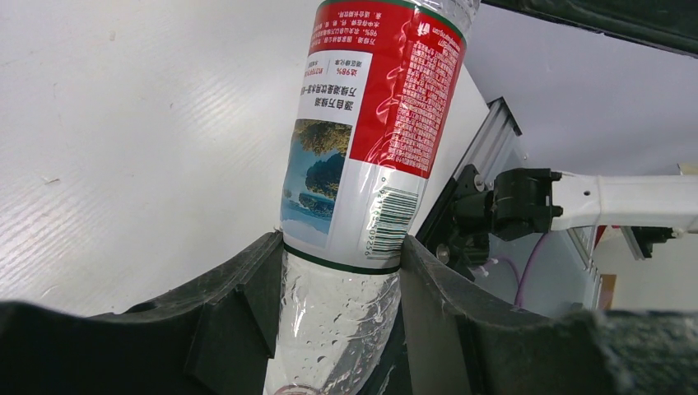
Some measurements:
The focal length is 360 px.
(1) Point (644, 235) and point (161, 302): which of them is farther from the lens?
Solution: Point (644, 235)
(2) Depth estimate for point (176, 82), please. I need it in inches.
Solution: 12.7 in
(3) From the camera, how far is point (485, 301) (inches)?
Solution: 3.1 in
